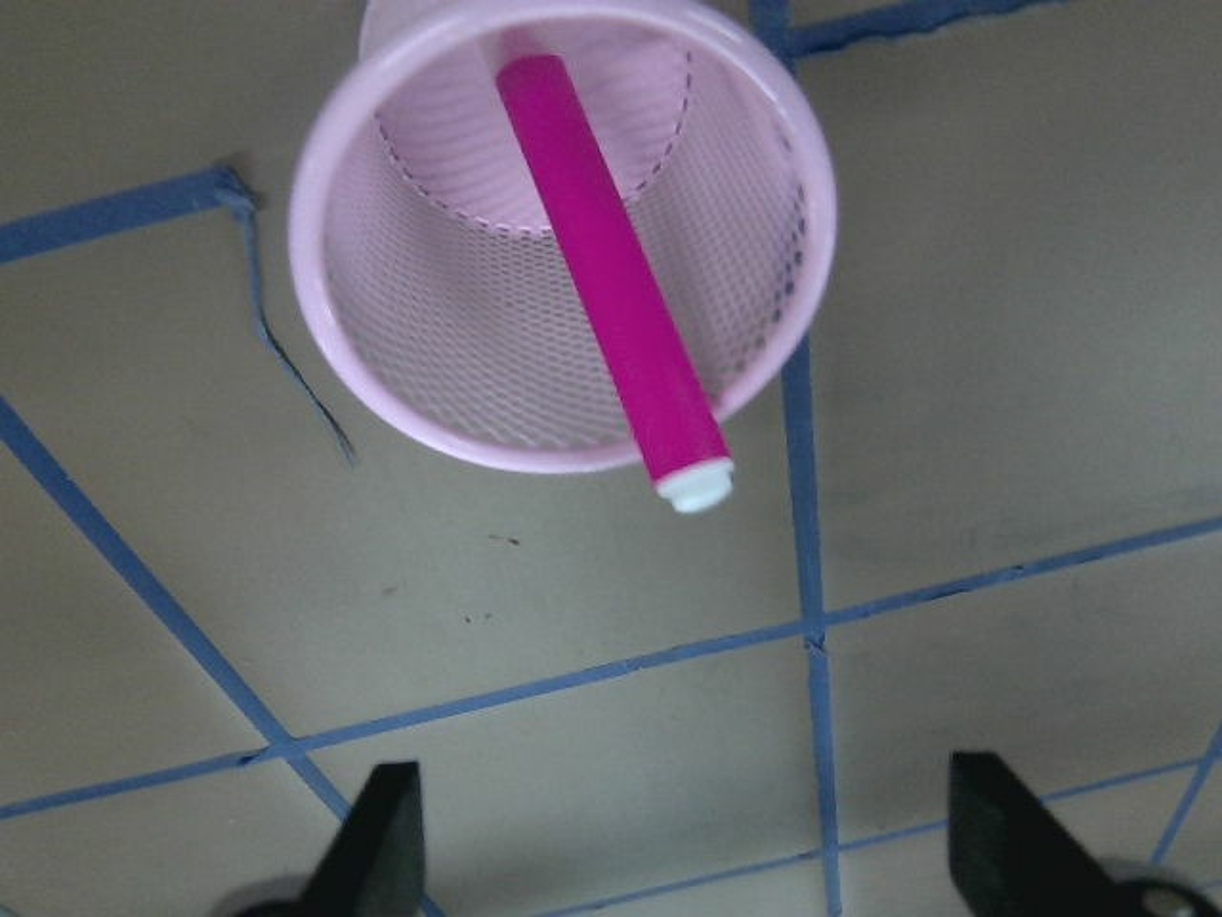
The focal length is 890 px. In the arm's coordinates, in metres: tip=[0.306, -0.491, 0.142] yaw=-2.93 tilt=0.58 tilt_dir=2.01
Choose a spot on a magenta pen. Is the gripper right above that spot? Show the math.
Magenta pen: at (602, 268)
Going straight down, the gripper lands at: (578, 349)
Offset right in the picture ~ -0.004 m
Offset up in the picture ~ 0.072 m
Picture right, in the arm's axes = (cos(yaw), sin(yaw)) = (cos(-2.93), sin(-2.93)) = (-0.978, -0.210)
Picture up, in the arm's axes = (-sin(yaw), cos(yaw)) = (0.210, -0.978)
Move = offset right * picture right + offset up * picture up = -0.004 * (-0.978, -0.210) + 0.072 * (0.210, -0.978) = (0.019, -0.070) m
Target = tip + move = (0.306, -0.491) + (0.019, -0.070) = (0.325, -0.561) m
Distance to move = sqrt(0.019**2 + (-0.070)**2) = 0.073 m
Lined up (within 0.02 m)? 0.073 >= 0.02, so no
